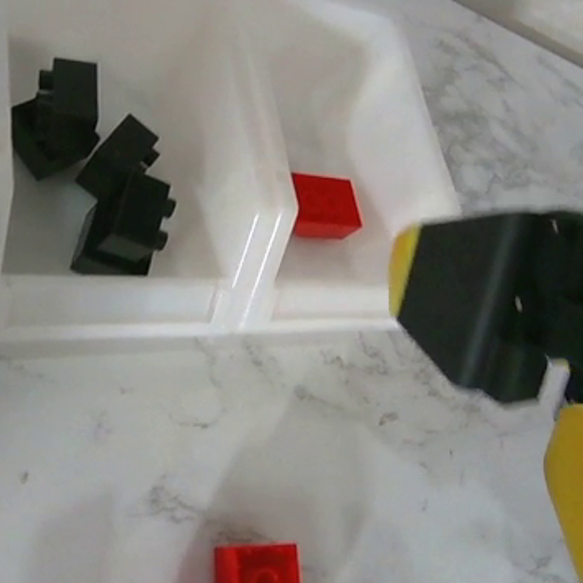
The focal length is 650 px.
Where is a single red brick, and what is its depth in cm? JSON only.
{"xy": [325, 206], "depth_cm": 36.8}
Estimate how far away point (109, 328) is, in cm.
26.7
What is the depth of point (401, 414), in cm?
36.7
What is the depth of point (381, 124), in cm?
38.1
